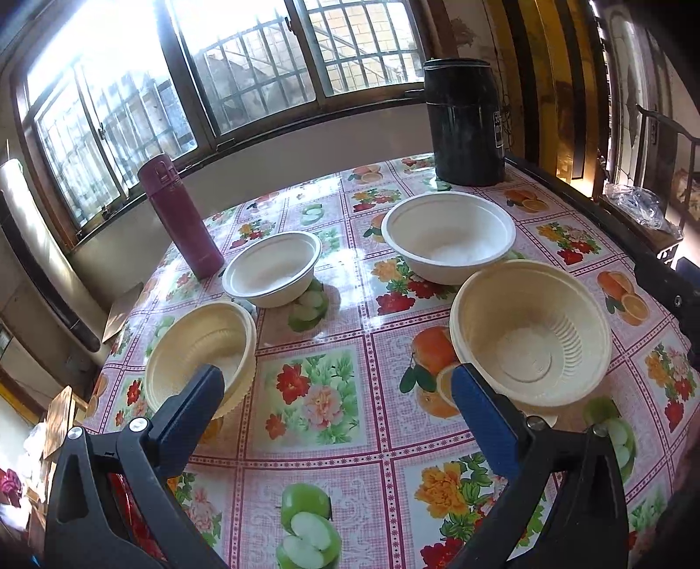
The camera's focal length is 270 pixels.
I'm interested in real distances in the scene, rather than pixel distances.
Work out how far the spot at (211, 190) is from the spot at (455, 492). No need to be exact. approximately 142 cm
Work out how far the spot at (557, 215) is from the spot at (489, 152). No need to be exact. approximately 17 cm
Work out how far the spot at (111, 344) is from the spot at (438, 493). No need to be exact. approximately 142 cm
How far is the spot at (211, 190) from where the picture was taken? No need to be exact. approximately 119 cm
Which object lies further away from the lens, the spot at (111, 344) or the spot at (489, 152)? the spot at (111, 344)
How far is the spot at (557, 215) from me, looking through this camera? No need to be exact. approximately 31 cm
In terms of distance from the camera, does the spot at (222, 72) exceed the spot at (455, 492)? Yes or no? yes
